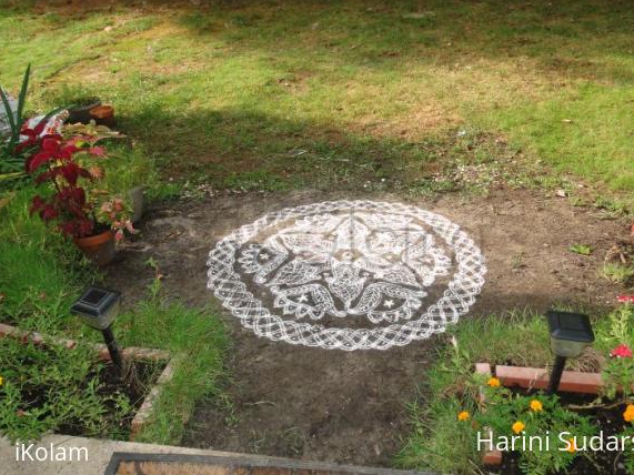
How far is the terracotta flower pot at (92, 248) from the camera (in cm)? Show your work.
Opposite edges: (74, 242), (116, 242)
Real size ≈ 25.7 cm
Size in pixels = 116 - 74 = 42 px
Focal length ≈ 570 px
Depth = focal length * real size / size in pixels = 570 * 25.7 / 42 = 348.8 cm
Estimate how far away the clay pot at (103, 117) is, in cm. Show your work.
Opposite edges: (90, 113), (114, 113)
Real size ≈ 22.7 cm
Size in pixels = 114 - 90 = 24 px
Depth = focal length * real size / size in pixels = 570 * 22.7 / 24 = 539.1 cm
